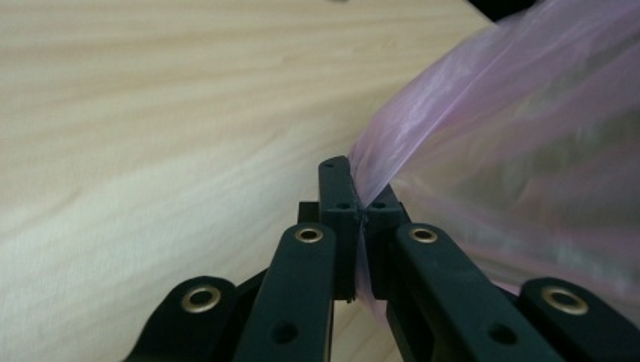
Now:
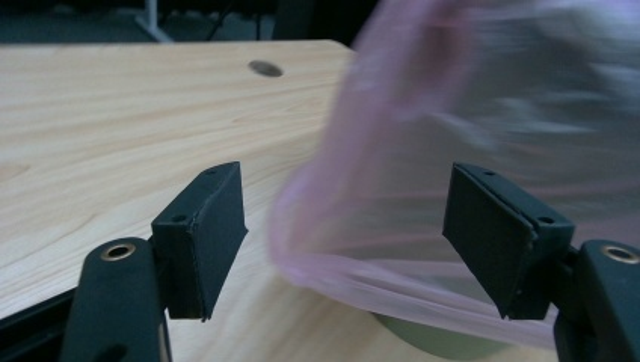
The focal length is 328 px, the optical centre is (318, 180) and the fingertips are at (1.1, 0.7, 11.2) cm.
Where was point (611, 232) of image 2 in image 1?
out of view
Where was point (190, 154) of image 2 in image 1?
[223, 105]
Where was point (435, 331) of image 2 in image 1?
out of view
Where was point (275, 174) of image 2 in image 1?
[334, 144]
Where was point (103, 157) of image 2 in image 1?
[102, 100]
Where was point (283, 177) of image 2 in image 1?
[344, 150]
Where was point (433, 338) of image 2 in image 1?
out of view
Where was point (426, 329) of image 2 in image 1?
out of view
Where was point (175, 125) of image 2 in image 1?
[206, 60]
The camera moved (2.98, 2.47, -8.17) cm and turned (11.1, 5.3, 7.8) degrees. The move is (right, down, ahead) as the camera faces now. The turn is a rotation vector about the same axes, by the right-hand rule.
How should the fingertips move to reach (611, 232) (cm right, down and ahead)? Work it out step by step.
Match in image 1: out of view, so can't triangulate
Depth: about 12.7 cm
Right of the camera: about 11.5 cm
Down from the camera: about 2.1 cm
Offset = (right, down, depth) - fingertips = (11.5, 2.1, 12.7) - (1.1, 0.7, 11.2) = (10.4, 1.4, 1.5) cm
Would the fingertips close on that exact spot? no
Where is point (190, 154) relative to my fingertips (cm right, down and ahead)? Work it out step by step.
Match in image 1: (223, 105)
Lens distortion: small
Without the rotation = (223, 105) rotated by (-11.1, -5.3, -7.8) degrees = (186, 184)
Shift in y = 184 - 154 = 30 px
Pixels from centre = 184 - 180 = 4 px
Depth = (focal length * move down - pixels from centre * move ahead) / shift = (328 * 2.47 - 4 * (-8.17)) / 30 = (810.16 - (-32.68)) / 30 = 842.84 / 30 = 28.1 cm
Right of the camera = (x - centre x) * depth / focal length = (190 - 318) * 28.1 / 328 = -11.0 cm
Down from the camera = (y - centre y) * depth / focal length = (154 - 180) * 28.1 / 328 = -2.2 cm
Offset = (right, down, depth) - fingertips = (-11.0, -2.2, 28.1) - (1.1, 0.7, 11.2) = (-12.1, -2.9, 16.9) cm
Would the fingertips close on that exact spot? no
